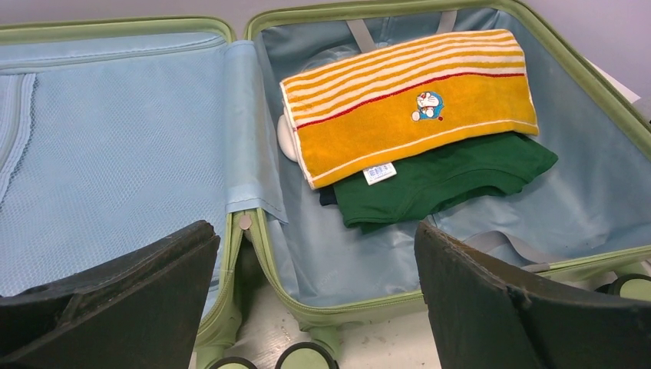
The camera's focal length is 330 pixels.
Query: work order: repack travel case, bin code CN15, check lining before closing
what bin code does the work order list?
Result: the bin code listed is CN15.
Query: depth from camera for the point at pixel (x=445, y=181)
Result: approx. 38.6 centimetres
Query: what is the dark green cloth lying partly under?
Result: the yellow striped towel
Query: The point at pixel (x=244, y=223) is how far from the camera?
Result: approx. 28.5 centimetres
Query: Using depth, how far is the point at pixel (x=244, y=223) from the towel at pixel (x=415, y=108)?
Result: approx. 25.6 centimetres
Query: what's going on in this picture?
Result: an open suitcase with a blue lining and green trim holds a few folded fabric items, with dark gripper fingers in the foreground.
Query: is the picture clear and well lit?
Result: yeah, it's bright enough and mostly sharp.
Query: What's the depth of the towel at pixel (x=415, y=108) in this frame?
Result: approx. 41.1 centimetres
